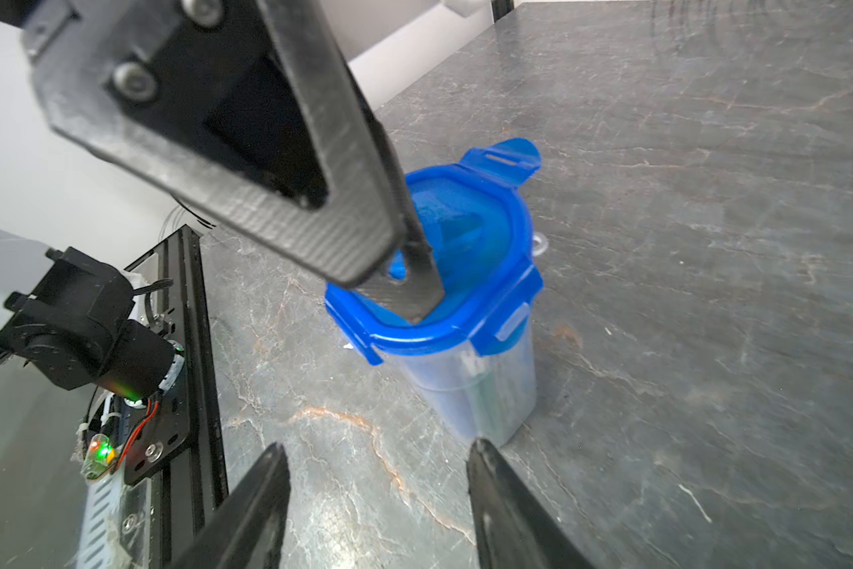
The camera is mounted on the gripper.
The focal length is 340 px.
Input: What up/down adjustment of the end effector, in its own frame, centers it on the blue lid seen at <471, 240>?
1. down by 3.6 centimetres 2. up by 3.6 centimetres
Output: 2. up by 3.6 centimetres
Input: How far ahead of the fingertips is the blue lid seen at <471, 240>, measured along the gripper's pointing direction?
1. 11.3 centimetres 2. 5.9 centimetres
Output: 2. 5.9 centimetres
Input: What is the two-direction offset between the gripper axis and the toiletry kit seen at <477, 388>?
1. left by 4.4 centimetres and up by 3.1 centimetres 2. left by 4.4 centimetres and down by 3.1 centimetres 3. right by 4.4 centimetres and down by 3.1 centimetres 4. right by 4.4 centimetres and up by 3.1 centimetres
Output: 3. right by 4.4 centimetres and down by 3.1 centimetres
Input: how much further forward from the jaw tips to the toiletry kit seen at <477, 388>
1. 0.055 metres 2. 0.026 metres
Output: 1. 0.055 metres
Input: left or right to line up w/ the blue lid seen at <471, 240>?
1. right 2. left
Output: 1. right
